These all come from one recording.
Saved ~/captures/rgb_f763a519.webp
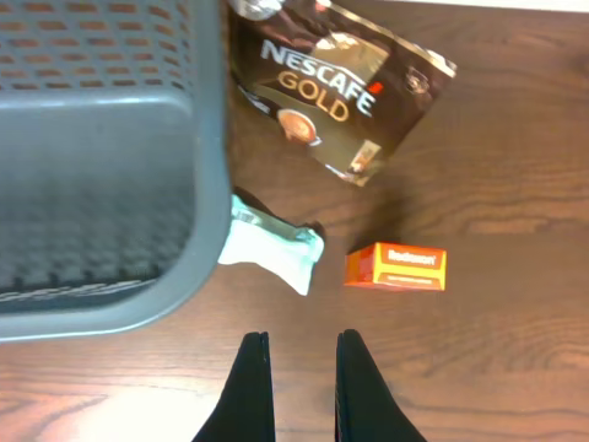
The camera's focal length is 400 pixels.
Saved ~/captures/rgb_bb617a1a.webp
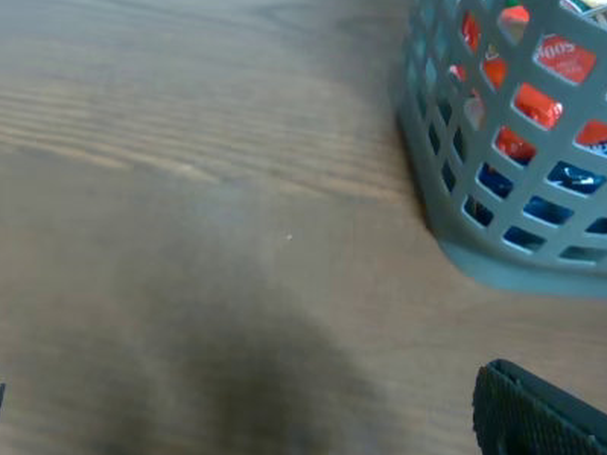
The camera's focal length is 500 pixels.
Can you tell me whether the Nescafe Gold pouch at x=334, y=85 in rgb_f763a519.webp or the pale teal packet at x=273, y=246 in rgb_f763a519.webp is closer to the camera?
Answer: Nescafe Gold pouch
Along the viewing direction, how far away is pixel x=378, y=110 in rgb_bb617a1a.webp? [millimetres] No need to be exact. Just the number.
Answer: 407
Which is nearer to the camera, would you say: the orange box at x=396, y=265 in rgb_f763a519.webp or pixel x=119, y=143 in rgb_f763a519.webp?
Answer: orange box at x=396, y=265 in rgb_f763a519.webp
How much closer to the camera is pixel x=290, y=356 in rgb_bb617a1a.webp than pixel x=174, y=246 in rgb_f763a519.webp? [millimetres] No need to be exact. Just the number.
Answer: 215
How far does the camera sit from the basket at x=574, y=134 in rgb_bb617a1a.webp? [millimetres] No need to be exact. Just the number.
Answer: 210
